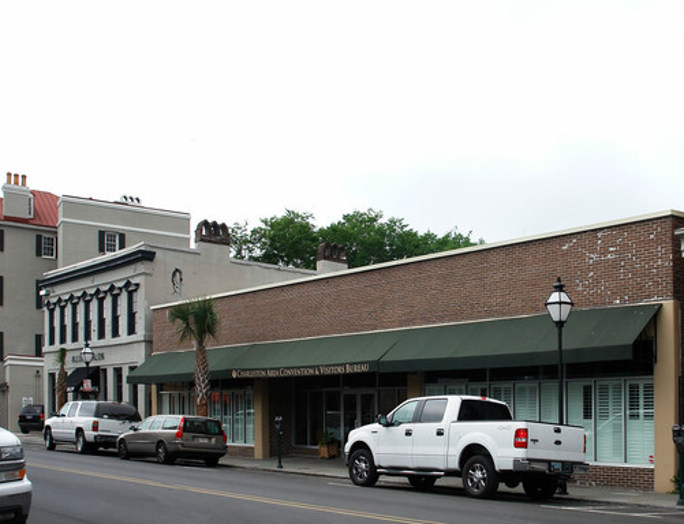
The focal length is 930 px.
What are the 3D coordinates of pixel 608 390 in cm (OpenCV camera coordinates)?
(585, 284, 1998)

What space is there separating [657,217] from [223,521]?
11301 mm

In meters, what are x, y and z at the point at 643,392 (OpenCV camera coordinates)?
(6.40, 2.77, 19.23)

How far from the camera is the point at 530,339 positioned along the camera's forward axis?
67.6 feet

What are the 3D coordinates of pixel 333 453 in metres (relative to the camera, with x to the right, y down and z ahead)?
(-0.25, 6.13, 29.57)

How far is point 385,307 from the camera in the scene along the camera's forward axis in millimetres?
26752

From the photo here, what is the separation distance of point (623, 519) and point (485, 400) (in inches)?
182

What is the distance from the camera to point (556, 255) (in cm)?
2124

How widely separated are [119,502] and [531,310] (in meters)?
10.8

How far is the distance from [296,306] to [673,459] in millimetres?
15684

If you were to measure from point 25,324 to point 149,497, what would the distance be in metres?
48.2

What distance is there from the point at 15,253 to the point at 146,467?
39.4m

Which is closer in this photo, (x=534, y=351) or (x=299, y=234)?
(x=534, y=351)

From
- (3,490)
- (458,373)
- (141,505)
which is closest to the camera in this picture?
(3,490)

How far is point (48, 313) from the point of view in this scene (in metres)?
51.7

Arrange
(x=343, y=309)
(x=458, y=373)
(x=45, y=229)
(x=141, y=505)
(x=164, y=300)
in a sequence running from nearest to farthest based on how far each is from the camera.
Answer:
(x=141, y=505)
(x=458, y=373)
(x=343, y=309)
(x=164, y=300)
(x=45, y=229)

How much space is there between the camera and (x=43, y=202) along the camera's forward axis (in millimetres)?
65040

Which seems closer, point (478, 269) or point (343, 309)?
point (478, 269)

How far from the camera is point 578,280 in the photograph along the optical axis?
20.6 meters

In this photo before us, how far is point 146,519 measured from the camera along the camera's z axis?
516 inches

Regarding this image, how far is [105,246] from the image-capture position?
5743 centimetres

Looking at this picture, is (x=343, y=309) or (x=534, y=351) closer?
(x=534, y=351)

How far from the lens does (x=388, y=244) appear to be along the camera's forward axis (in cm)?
6825
